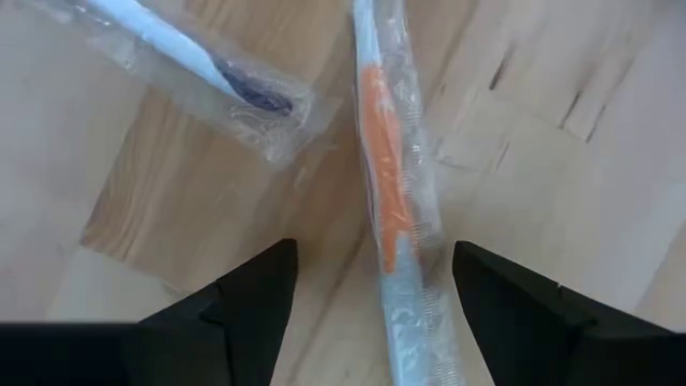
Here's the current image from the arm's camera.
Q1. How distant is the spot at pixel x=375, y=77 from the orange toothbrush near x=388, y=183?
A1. 3.0 centimeters

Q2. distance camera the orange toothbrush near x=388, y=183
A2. 10.0 centimeters

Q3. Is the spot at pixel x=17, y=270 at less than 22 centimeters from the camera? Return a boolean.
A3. true

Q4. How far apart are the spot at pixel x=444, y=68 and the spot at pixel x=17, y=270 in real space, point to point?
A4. 13.4 centimeters

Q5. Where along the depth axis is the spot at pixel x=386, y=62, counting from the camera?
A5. 9.7 centimeters

